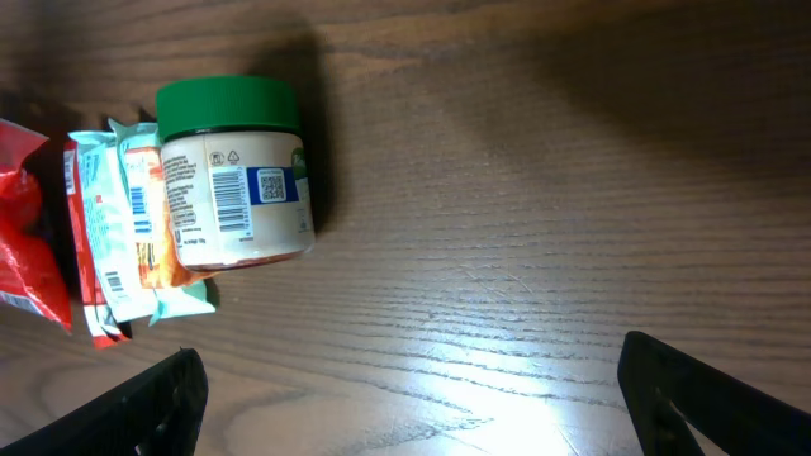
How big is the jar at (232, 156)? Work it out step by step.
Real size ≈ 8.4 cm
Endpoints: (220, 76), (249, 265)
Size in the image = sqrt((249 - 220)^2 + (265 - 76)^2) = 191 px
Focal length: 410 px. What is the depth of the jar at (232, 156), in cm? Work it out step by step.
Distance from the camera = focal length * real size / size in the image = 410 * 8.4 / 191 = 18.0 cm
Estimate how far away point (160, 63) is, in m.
0.264
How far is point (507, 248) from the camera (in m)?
0.197
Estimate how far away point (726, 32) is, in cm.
15.8
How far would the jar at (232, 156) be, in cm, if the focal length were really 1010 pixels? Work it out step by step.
Distance from the camera = focal length * real size / size in the image = 1010 * 8.4 / 191 = 44.4 cm
